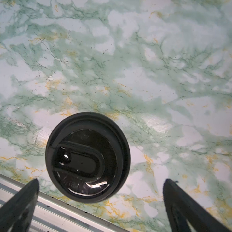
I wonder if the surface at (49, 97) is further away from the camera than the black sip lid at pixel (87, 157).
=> yes
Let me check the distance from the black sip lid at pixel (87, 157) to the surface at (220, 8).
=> Estimated: 31.5cm.
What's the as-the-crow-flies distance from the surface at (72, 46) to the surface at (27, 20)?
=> Estimated: 9.8cm.
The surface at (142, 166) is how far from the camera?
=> Around 25.0cm.
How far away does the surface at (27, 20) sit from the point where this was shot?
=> I'd estimate 22.0cm.
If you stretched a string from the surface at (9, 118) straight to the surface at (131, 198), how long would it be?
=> That's roughly 27.6cm.
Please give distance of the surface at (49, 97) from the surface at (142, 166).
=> Around 21.1cm, point to point.
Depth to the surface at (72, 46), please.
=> Somewhere near 22.8cm.
